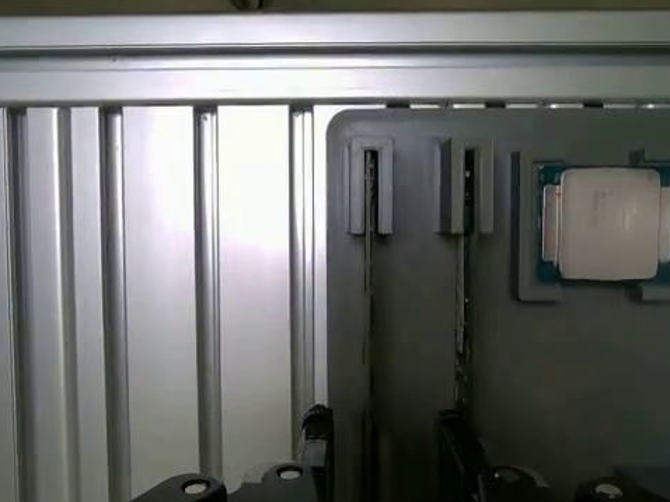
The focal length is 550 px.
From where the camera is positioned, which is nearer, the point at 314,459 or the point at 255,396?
the point at 314,459

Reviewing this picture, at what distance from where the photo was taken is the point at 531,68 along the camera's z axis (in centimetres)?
22.7

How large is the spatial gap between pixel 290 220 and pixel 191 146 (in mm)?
51

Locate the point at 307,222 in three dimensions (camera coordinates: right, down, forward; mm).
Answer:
(-11, -12, 231)

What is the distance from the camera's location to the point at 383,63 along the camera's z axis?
227 mm

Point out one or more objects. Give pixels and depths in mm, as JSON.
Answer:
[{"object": "grey holder", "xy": [415, 268], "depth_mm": 218}, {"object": "ram", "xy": [367, 338], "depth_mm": 212}, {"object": "slatted worktop", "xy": [66, 338], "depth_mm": 232}]

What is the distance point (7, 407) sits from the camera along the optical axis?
0.760ft

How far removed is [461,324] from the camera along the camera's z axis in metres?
0.211

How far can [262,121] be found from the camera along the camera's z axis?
0.228 meters

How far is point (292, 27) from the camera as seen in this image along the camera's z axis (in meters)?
0.225

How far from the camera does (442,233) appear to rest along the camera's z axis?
216 millimetres

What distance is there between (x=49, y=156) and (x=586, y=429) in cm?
24.7

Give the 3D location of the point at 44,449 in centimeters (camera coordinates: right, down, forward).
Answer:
(-12.5, 8.5, 23.3)

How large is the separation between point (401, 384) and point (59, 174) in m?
0.165

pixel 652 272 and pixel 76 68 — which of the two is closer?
pixel 652 272

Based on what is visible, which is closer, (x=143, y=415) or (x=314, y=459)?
(x=314, y=459)

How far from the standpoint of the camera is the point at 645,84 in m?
0.225

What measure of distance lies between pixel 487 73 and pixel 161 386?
0.188 metres
